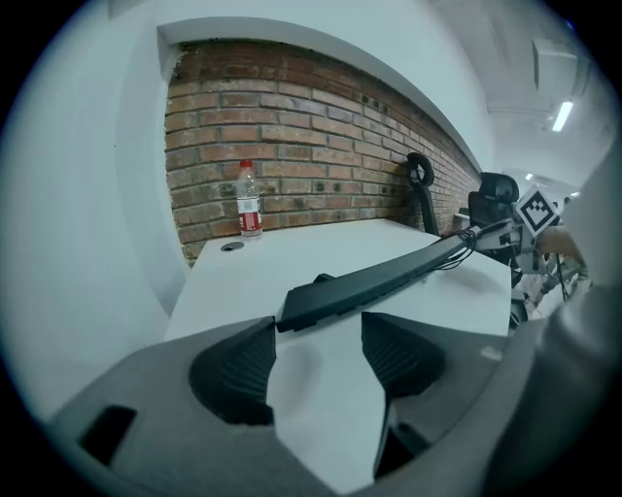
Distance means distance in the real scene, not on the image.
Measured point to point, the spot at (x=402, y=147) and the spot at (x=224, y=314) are 99 cm apart.
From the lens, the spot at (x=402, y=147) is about 64 cm away.
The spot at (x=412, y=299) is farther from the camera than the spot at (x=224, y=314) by 3 cm.
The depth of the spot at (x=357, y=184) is 60 cm.
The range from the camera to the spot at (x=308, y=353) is 14 cm.
